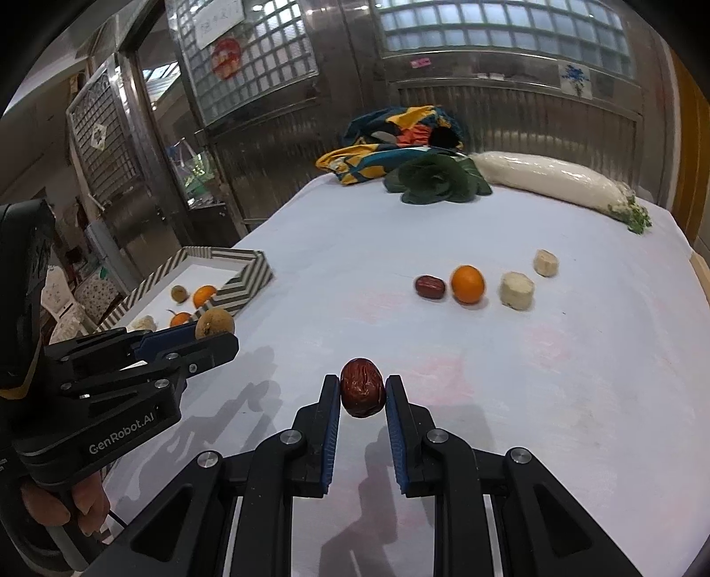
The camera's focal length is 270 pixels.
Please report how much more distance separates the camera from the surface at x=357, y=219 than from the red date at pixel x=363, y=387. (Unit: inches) 10.7
